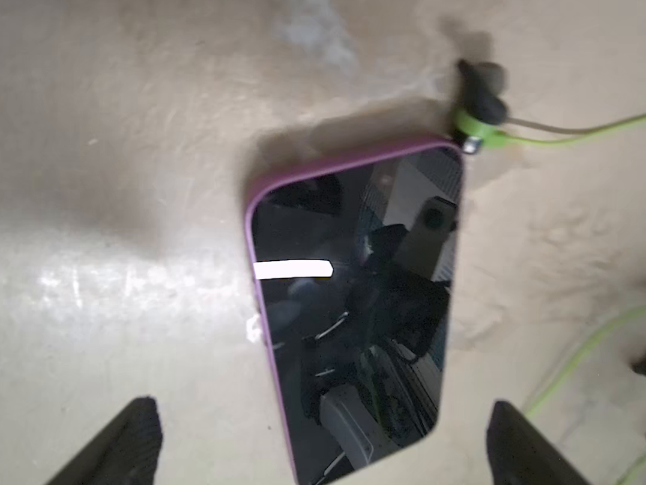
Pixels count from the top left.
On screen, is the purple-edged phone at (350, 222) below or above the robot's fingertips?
above
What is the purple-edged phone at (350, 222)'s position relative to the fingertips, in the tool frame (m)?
0.006 meters right, 0.025 meters up and 0.044 meters forward
